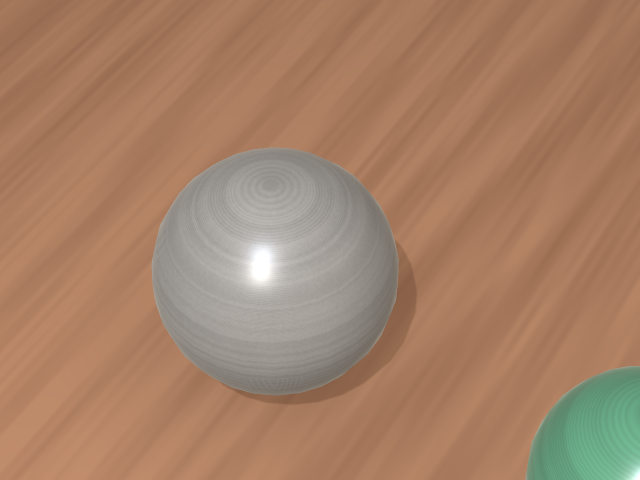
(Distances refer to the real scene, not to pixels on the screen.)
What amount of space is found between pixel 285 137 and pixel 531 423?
13.3 cm

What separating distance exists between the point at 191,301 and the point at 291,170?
1.66 inches

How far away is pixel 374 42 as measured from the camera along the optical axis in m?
0.483

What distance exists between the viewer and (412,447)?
371 mm

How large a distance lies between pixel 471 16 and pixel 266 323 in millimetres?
195

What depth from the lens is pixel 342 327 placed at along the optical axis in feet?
1.132

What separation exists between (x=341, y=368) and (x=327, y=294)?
27mm

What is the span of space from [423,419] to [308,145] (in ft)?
0.370

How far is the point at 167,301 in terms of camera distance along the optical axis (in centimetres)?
35.3

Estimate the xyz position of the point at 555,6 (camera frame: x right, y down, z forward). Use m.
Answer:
(0.085, -0.085, 0.494)

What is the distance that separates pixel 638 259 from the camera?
1.359 ft

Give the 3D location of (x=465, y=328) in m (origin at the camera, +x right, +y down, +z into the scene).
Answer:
(0.042, 0.026, 0.398)

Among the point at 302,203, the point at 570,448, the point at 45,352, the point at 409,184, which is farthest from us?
the point at 409,184

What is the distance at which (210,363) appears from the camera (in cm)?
35.3

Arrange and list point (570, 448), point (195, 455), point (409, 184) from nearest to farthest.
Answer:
1. point (570, 448)
2. point (195, 455)
3. point (409, 184)

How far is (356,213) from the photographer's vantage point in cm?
34.9

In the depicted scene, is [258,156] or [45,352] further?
[45,352]

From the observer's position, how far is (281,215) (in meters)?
0.339

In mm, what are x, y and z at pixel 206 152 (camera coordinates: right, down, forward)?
(-37, -29, 447)

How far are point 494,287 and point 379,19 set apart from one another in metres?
0.129

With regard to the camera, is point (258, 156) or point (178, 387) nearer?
point (258, 156)

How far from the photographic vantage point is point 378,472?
0.366 meters
